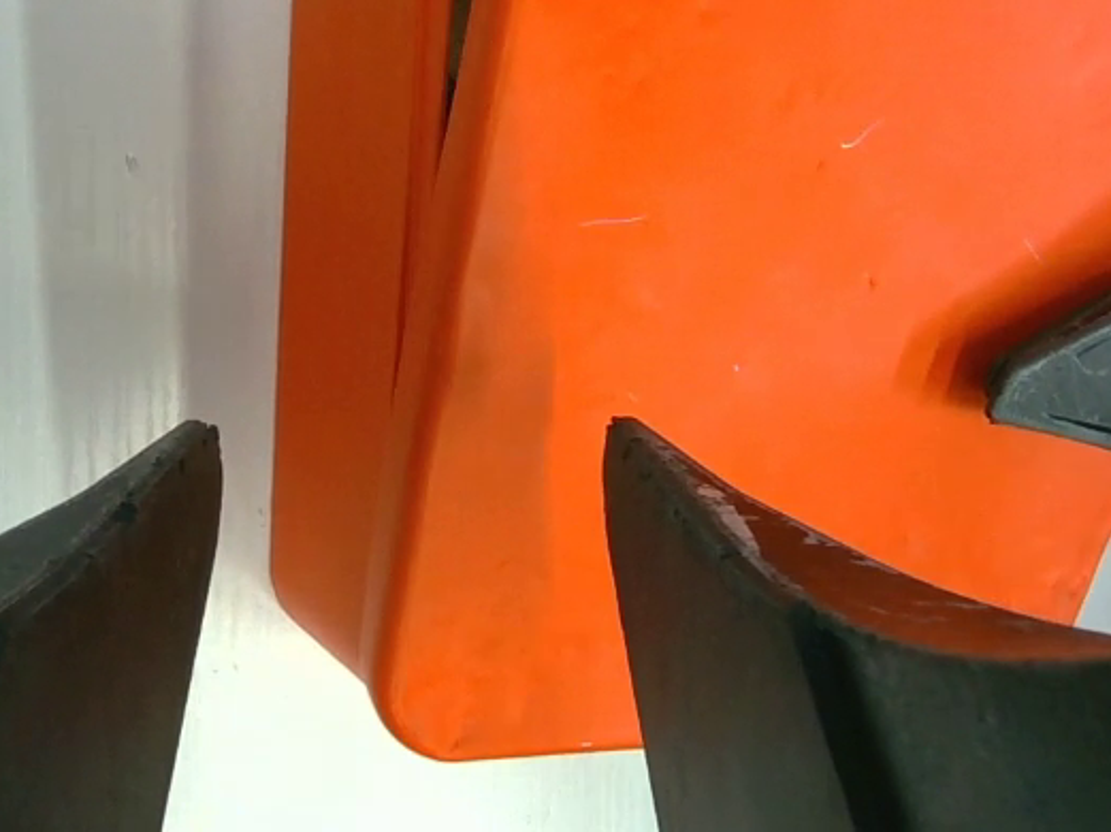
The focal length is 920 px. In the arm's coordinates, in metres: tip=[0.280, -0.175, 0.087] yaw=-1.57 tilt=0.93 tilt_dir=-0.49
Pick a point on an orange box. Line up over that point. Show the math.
Orange box: at (868, 97)
Going straight down, the gripper lands at: (231, 377)
Gap right in the image ≈ 0.087 m
Gap up in the image ≈ 0.059 m
Image right, in the arm's axes = (cos(yaw), sin(yaw)) = (cos(-1.57), sin(-1.57)) = (0.001, -1.000)
Image up, in the arm's axes = (-sin(yaw), cos(yaw)) = (1.000, 0.001)
Move = gap right * image right + gap up * image up = 0.087 * (0.001, -1.000) + 0.059 * (1.000, 0.001) = (0.059, -0.087) m
Goal = tip + move = (0.280, -0.175) + (0.059, -0.087) = (0.339, -0.262) m
Length of the move = sqrt(0.059^2 + (-0.087)^2) = 0.105 m
Already lined up (within 0.02 m)? 0.105 >= 0.02, so no
